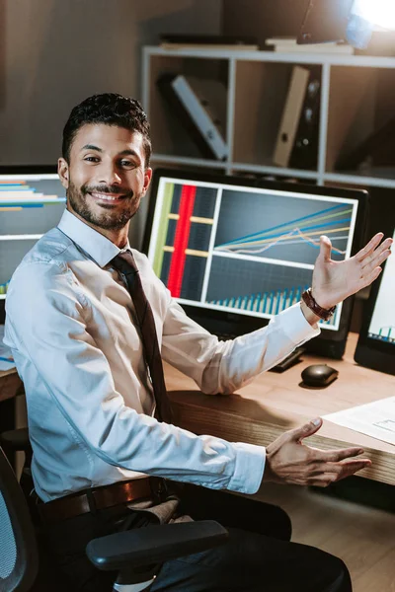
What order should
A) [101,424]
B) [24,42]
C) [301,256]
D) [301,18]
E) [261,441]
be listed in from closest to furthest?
[101,424] < [261,441] < [301,256] < [24,42] < [301,18]

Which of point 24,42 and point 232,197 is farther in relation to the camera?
point 24,42

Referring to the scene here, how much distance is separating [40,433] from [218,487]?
36 cm

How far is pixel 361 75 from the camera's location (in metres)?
2.78

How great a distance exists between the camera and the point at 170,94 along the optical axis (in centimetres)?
295

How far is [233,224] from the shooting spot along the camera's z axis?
2215 mm

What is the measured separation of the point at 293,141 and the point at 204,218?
0.77 m

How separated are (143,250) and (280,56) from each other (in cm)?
85

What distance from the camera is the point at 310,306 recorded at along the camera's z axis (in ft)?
6.02

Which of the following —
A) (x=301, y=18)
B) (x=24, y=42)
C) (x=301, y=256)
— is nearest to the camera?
(x=301, y=256)

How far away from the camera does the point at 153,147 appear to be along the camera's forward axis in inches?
121

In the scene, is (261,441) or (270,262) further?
(270,262)

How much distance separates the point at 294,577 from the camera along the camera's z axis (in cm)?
151

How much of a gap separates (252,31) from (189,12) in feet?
0.86

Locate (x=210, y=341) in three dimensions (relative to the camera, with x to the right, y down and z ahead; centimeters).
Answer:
(3, 11, 193)

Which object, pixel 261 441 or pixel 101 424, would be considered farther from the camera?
pixel 261 441

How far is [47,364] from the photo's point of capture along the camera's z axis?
1439mm

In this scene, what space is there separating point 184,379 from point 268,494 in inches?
39.8

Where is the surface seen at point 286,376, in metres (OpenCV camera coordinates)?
(0.22, 0.20, 2.00)

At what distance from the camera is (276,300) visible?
2.15m

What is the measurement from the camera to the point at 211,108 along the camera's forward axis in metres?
3.01

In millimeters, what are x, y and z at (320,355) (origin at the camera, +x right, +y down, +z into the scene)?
(318, 154, 2133)

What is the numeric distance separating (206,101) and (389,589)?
1.74 m
